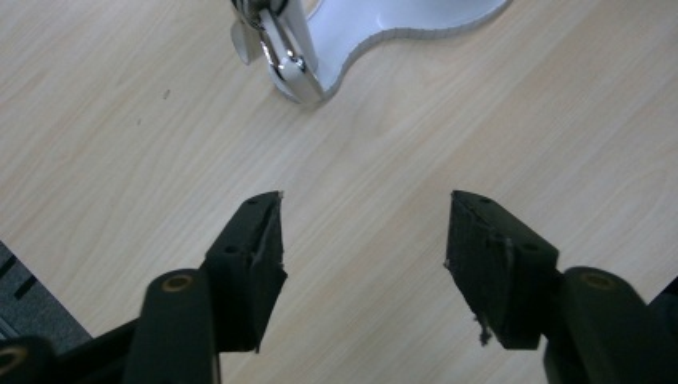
Okay, the spot at (264, 143) versus the spot at (514, 247): which one's closer to the camera? Reply in plain English.
The nearer one is the spot at (514, 247).

Any idea how far the spot at (264, 143) is from the spot at (494, 50)? Reply in plain English.
About 20.1 centimetres.

Give me the range from the camera to the spot at (483, 178). Reply in plain English.
Roughly 27.6 centimetres.

How far away does the spot at (494, 50) sit from the point where this was shot? Reply in plain English.
Its depth is about 27.8 centimetres.

